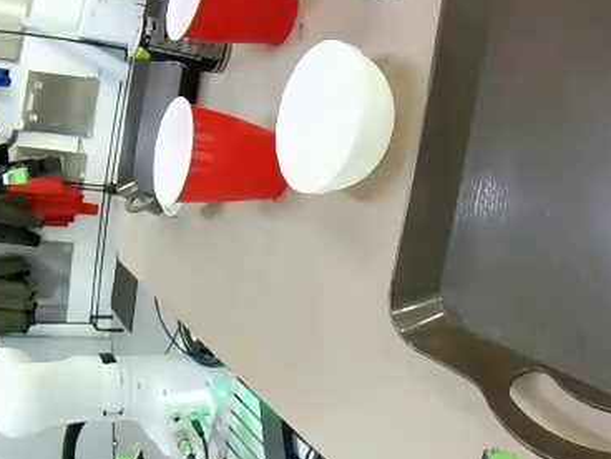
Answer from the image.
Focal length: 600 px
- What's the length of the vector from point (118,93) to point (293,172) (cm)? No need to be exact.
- Approximately 399 cm
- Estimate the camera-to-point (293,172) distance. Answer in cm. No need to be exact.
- Approximately 45 cm
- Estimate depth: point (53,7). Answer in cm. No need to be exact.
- Approximately 378 cm
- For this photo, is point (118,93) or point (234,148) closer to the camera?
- Point (234,148)
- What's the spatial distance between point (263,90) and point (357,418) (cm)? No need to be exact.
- Approximately 35 cm
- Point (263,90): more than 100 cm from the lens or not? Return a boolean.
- False
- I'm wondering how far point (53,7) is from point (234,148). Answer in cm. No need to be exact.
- Approximately 396 cm
